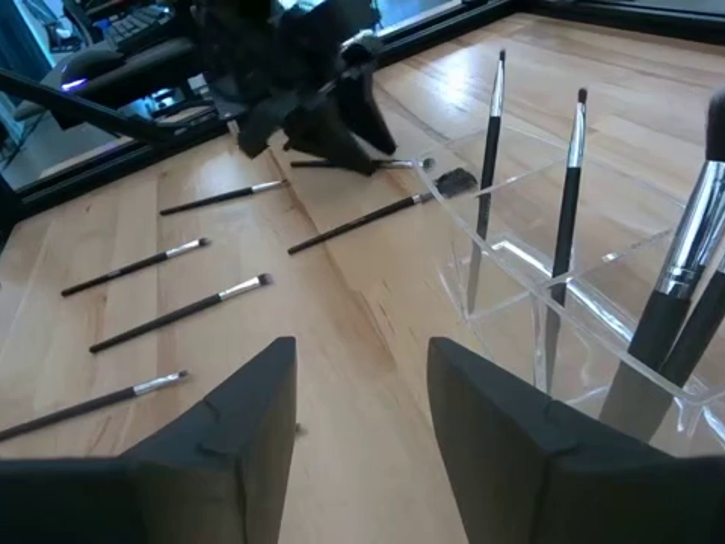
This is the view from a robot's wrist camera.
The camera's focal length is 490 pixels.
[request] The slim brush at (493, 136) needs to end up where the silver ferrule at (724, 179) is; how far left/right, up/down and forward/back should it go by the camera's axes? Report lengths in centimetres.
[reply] Right 3.8cm, down 4.4cm, back 10.7cm.
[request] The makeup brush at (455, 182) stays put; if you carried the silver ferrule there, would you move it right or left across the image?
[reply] Left.
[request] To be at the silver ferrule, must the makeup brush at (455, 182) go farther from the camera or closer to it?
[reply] Closer.
